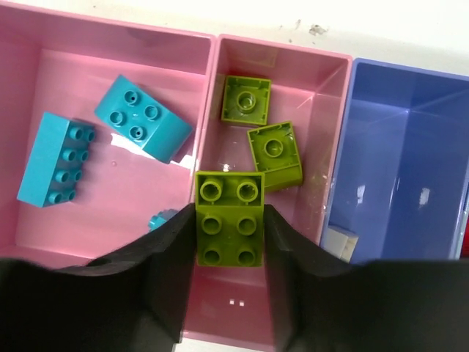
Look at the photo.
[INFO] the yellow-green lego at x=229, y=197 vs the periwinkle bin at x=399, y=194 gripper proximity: The yellow-green lego.
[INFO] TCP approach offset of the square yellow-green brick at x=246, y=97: 9.8 cm.
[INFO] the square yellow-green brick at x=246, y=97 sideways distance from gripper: Right: 0.9 cm.
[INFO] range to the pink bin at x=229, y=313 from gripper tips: 7.7 cm.
